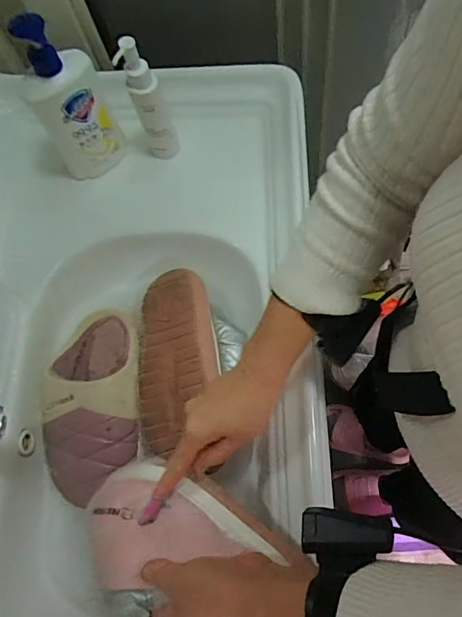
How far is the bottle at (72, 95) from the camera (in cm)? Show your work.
Edge pixels: (23, 12), (104, 174)
True span parallel to the image plane ≈ 22.0 cm
Span in pixels = √((104 − 23)² + (174 − 12)²) = 181 px
Focal length ≈ 460 px
Depth = focal length × true span / span in pixels = 460 × 22.0 / 181 = 55.9 cm
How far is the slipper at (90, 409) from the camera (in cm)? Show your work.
Edge pixels: (86, 319), (85, 507)
True span parallel to the image plane ≈ 23.7 cm
Span in pixels = √((86 − 85)² + (507 − 319)²) = 188 px
Depth = focal length × true span / span in pixels = 460 × 23.7 / 188 = 58.0 cm
